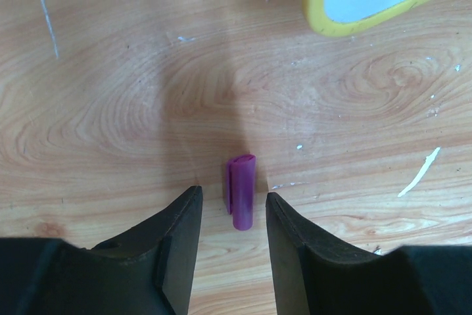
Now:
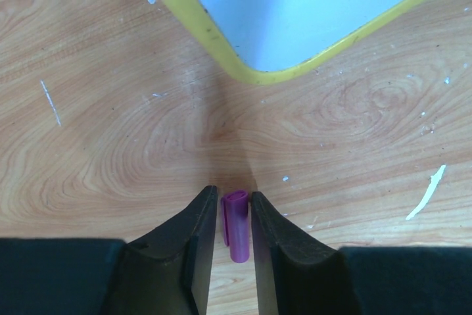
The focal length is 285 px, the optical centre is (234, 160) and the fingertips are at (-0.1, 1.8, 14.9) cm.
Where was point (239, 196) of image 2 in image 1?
[247, 159]
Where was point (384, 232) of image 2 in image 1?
[377, 207]
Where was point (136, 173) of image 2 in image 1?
[142, 125]
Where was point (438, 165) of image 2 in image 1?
[434, 147]
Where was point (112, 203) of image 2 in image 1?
[107, 158]
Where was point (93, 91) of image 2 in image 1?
[107, 21]
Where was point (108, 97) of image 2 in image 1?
[124, 32]
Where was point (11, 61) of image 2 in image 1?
out of view
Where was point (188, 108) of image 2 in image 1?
[214, 59]
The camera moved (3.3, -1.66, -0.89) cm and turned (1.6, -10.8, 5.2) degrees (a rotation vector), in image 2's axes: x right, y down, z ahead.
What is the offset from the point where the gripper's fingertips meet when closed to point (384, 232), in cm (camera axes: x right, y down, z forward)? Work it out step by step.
Same point in image 1: (377, 207)
Lens distortion: small
With the camera's turn undone = (377, 207) rotated by (-1.6, 10.8, -5.2) degrees = (458, 204)
Parallax in x = 458 - 384 = 74 px
Pixels from centre = 458 - 234 = 224 px
Depth = (focal length * move right - pixels from centre * move ahead) / parallax = (285 * 3.3 - 224 * (-0.89)) / 74 = (940.5 - (-199.36)) / 74 = 1139.86 / 74 = 15.4 cm
Right of the camera = (x - centre x) * depth / focal length = (384 - 234) * 15.4 / 285 = 8.1 cm
Down from the camera = (y - centre y) * depth / focal length = (232 - 160) * 15.4 / 285 = 3.9 cm
Offset = (right, down, depth) - fingertips = (8.1, 3.9, 15.4) - (-0.1, 1.8, 14.9) = (8.2, 2.1, 0.5) cm
Between the fingers? no
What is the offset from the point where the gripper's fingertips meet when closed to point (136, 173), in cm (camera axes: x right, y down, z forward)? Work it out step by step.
Same point in image 1: (142, 125)
Lens distortion: small
With the camera's turn undone = (142, 125) rotated by (-1.6, 10.8, -5.2) degrees = (196, 140)
Parallax in x = 196 - 136 = 60 px
Pixels from centre = 196 - 234 = -38 px
Depth = (focal length * move right - pixels from centre * move ahead) / parallax = (285 * 3.3 - (-38) * (-0.89)) / 60 = (940.5 - 33.82) / 60 = 906.68 / 60 = 15.1 cm
Right of the camera = (x - centre x) * depth / focal length = (136 - 234) * 15.1 / 285 = -5.2 cm
Down from the camera = (y - centre y) * depth / focal length = (173 - 160) * 15.1 / 285 = 0.7 cm
Offset = (right, down, depth) - fingertips = (-5.2, 0.7, 15.1) - (-0.1, 1.8, 14.9) = (-5.1, -1.1, 0.2) cm
Between the fingers? no
